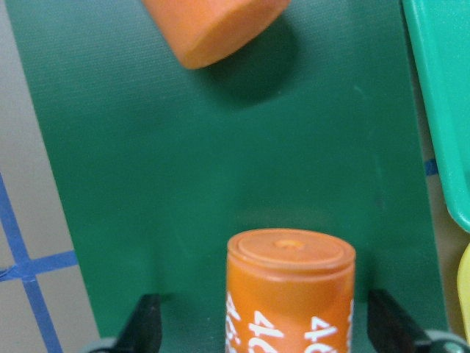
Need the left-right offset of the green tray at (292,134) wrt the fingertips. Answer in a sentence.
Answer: The TCP must translate sideways to align with the green tray at (292,134), by 0.011 m right.
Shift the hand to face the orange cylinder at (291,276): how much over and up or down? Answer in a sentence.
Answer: To aim the arm at the orange cylinder at (291,276), jog it 0.005 m right and 0.033 m up.
